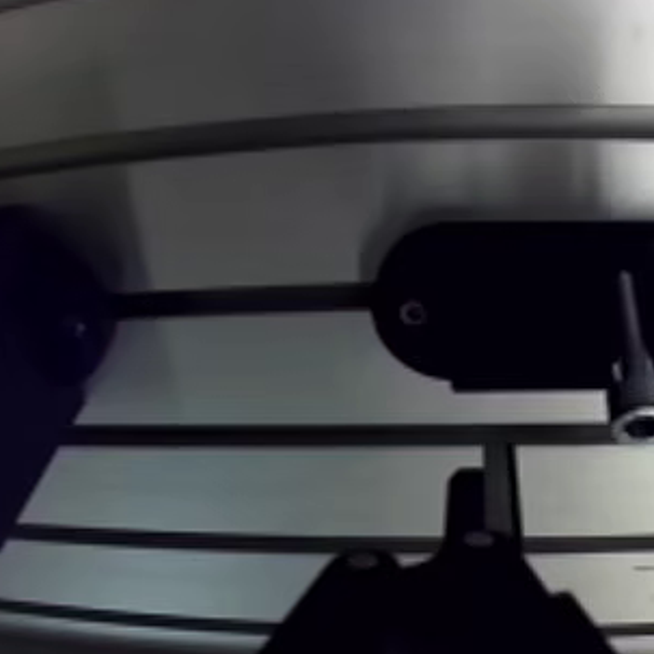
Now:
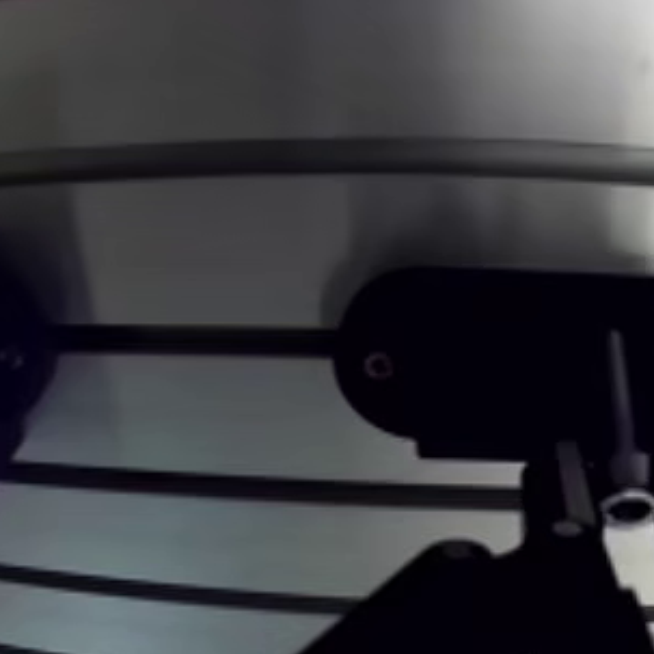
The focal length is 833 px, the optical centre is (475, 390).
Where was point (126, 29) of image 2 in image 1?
[168, 23]
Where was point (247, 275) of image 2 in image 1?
[289, 238]
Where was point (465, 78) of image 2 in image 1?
[477, 52]
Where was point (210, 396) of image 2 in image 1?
[259, 351]
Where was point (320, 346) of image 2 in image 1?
[359, 299]
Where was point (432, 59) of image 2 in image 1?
[447, 36]
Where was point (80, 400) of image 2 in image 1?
[138, 363]
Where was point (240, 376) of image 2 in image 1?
[286, 332]
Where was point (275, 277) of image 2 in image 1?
[314, 239]
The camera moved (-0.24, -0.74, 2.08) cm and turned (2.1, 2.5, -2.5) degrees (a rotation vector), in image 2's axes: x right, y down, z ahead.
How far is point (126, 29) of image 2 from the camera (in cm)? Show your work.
Match in image 1: (168, 23)
Lens distortion: too large to triangulate
Estimated depth ≈ 16.5 cm
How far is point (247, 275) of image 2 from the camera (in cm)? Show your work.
Match in image 1: (289, 238)
Lens distortion: too large to triangulate
Estimated depth ≈ 20.0 cm
